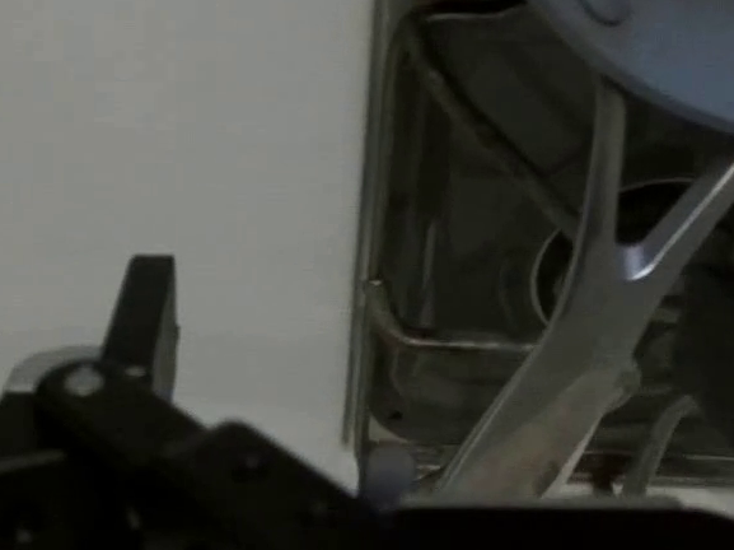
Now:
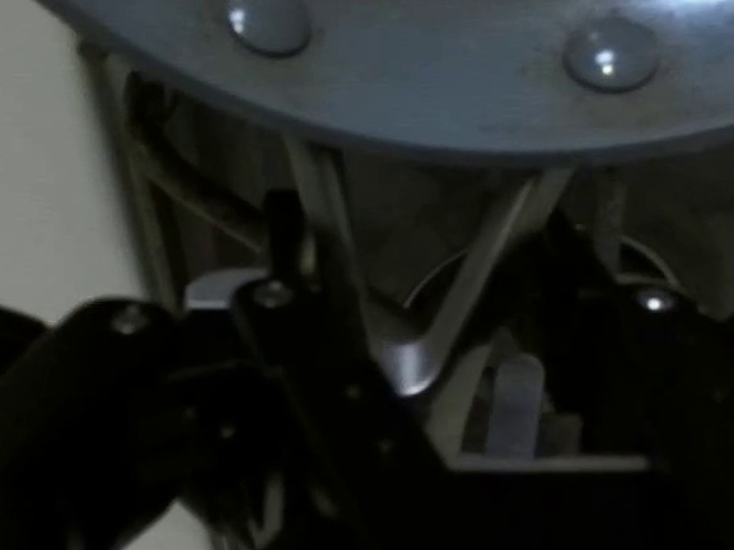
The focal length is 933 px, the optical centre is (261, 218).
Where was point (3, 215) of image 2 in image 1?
[255, 103]
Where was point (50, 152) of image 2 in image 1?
[311, 57]
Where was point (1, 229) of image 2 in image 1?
[250, 114]
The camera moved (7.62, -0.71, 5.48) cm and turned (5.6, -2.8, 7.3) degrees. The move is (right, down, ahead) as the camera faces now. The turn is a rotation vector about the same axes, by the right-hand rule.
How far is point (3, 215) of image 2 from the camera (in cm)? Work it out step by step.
Match in image 1: (255, 103)
Lens distortion: small
Without the rotation = (255, 103) rotated by (-5.6, 2.8, -7.3) degrees = (292, 193)
Parallax in x = 292 - 3 = 289 px
Pixels from centre = 292 - 261 = 31 px
Depth = (focal length · move right - pixels from centre · move ahead) / parallax = (933 · 7.62 - 31 · 5.48) / 289 = (7109.46 - 169.88) / 289 = 6939.58 / 289 = 24.0 cm
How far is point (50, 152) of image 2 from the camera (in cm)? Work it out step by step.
Match in image 1: (311, 57)
Lens distortion: small
Without the rotation = (311, 57) rotated by (-5.6, 2.8, -7.3) degrees = (341, 141)
Parallax in x = 341 - 50 = 291 px
Pixels from centre = 341 - 261 = 80 px
Depth = (focal length · move right - pixels from centre · move ahead) / parallax = (933 · 7.62 - 80 · 5.48) / 291 = (7109.46 - 438.4) / 291 = 6671.06 / 291 = 22.9 cm
